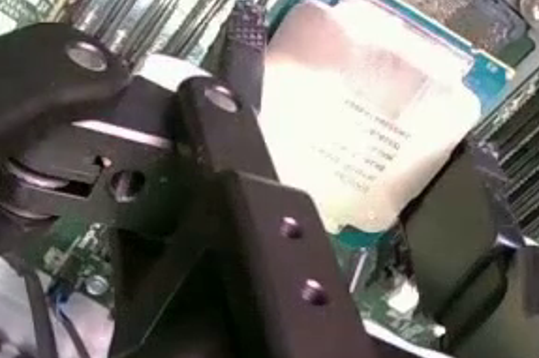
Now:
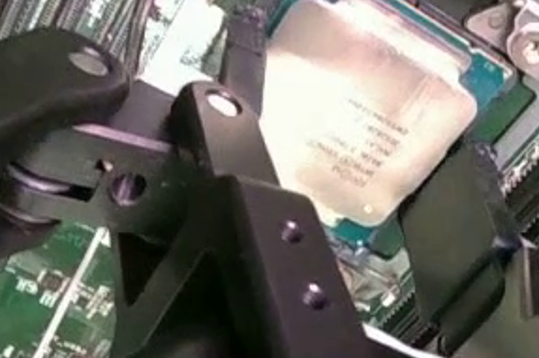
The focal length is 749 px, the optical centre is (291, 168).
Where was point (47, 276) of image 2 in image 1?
hidden
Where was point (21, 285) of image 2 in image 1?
hidden
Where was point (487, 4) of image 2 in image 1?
out of view
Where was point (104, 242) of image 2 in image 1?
hidden
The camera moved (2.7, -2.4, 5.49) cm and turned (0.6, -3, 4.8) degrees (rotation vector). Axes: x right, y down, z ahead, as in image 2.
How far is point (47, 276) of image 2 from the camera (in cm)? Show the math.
In image 1: hidden, so can't triangulate
Depth by eye ≈ 18.7 cm
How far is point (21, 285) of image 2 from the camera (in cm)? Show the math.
In image 1: hidden, so can't triangulate
Depth by eye ≈ 18.9 cm
